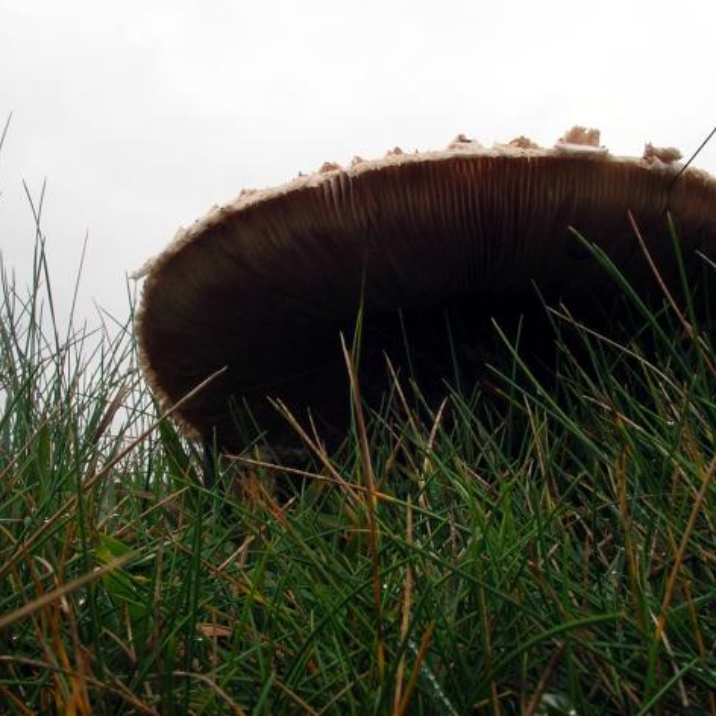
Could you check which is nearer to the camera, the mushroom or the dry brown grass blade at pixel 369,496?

The dry brown grass blade.

